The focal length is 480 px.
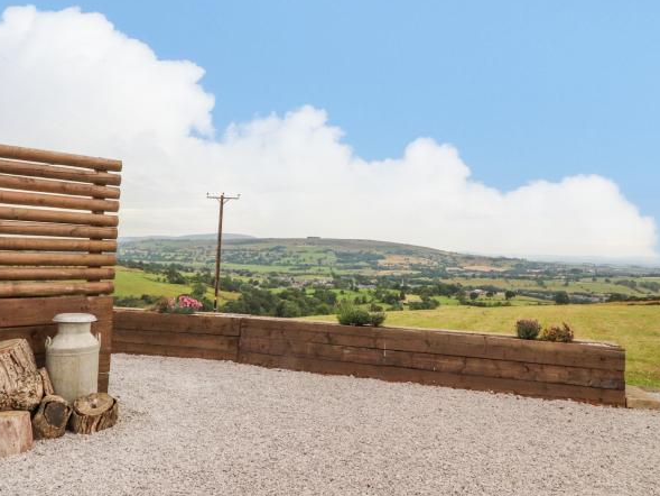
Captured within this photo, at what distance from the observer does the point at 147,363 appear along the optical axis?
892 centimetres

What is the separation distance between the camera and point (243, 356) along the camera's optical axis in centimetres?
906

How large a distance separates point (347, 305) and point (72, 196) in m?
4.79

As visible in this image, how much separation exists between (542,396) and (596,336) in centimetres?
753

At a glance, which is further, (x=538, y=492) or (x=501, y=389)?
(x=501, y=389)

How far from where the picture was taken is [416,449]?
5109 millimetres

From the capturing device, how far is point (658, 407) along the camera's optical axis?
286 inches

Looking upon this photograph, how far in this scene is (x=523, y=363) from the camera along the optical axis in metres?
7.60

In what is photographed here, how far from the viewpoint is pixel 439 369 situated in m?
7.93

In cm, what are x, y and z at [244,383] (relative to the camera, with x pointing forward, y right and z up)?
(767, -133, -211)

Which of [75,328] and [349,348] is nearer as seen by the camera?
[75,328]

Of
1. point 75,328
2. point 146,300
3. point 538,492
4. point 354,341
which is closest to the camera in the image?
point 538,492

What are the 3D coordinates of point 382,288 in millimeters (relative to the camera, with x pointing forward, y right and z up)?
(35185, 3835, -2967)

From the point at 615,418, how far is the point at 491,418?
1.90 metres

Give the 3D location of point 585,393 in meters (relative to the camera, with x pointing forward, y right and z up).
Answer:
(7.37, 3.89, -2.21)

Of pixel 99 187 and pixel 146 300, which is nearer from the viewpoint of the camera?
pixel 99 187

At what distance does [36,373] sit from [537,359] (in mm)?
6796

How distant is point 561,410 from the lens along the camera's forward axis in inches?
273

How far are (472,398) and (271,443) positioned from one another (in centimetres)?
343

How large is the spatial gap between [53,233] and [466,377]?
634 cm

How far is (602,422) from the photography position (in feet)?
21.3

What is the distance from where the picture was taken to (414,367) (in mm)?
8039

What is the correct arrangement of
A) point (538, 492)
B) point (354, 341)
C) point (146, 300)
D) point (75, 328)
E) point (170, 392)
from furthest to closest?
point (146, 300) → point (354, 341) → point (170, 392) → point (75, 328) → point (538, 492)
